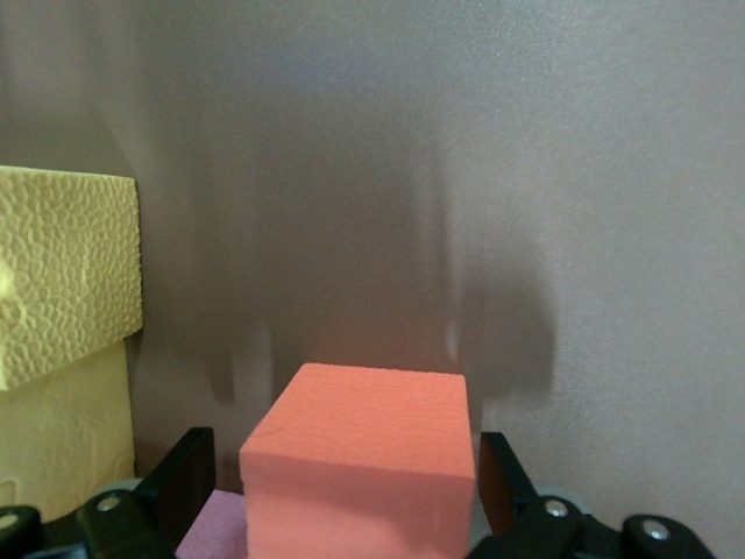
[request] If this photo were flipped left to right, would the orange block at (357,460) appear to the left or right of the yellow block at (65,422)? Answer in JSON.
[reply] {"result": "left"}
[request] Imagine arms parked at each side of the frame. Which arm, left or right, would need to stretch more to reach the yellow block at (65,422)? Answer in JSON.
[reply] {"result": "right"}
